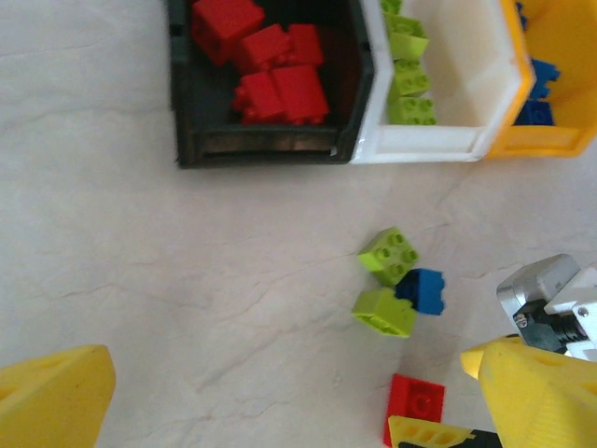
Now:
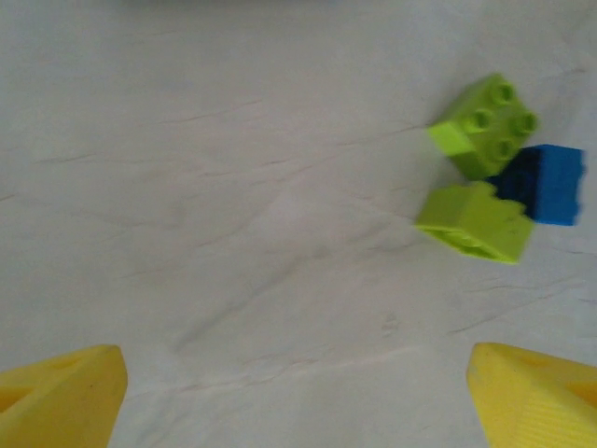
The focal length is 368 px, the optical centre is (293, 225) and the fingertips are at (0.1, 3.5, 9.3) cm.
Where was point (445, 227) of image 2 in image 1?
[368, 314]
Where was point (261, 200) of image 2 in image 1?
[259, 293]
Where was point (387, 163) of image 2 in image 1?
[335, 274]
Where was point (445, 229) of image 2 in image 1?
[368, 315]
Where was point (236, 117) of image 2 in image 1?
[248, 244]
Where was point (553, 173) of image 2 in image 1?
[427, 284]
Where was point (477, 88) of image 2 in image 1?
[384, 234]
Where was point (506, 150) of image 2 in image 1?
[402, 270]
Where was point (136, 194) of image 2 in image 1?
[184, 287]
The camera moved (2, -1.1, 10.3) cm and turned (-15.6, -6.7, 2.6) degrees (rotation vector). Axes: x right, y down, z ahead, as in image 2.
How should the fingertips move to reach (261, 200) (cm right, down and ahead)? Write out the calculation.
Match in image 1: (259, 293)
Lens distortion: small
Without the rotation = (259, 293) rotated by (15.6, 6.7, -2.6) degrees = (303, 192)
Disparity in x = 303 - 261 = 42 px
Pixels from centre = 303 - 293 = 10 px
Depth = (focal length × move right - pixels from centre × move ahead) / disparity = (368 × 2 - 10 × 10.3) / 42 = (736 - 103) / 42 = 633 / 42 = 15.1 cm
Right of the camera = (x - centre x) × depth / focal length = (261 - 293) × 15.1 / 368 = -1.3 cm
Down from the camera = (y - centre y) × depth / focal length = (200 - 225) × 15.1 / 368 = -1.0 cm
Offset = (right, down, depth) - fingertips = (-1.3, -1.0, 15.1) - (0.1, 3.5, 9.3) = (-1.4, -4.5, 5.8) cm
Between the fingers? no
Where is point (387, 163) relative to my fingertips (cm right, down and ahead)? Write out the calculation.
Match in image 1: (335, 274)
Lens distortion: small
Without the rotation = (335, 274) rotated by (15.6, 6.7, -2.6) degrees = (380, 170)
Disparity in x = 380 - 387 = -7 px, too small to triangulate
Depth by eye ≈ 16.4 cm
Right of the camera = (x - centre x) × depth / focal length = (387 - 293) × 16.4 / 368 = 4.2 cm
Down from the camera = (y - centre y) × depth / focal length = (163 - 225) × 16.4 / 368 = -2.8 cm
Offset = (right, down, depth) - fingertips = (4.2, -2.8, 16.4) - (0.1, 3.5, 9.3) = (4.1, -6.3, 7.1) cm
Between the fingers? no
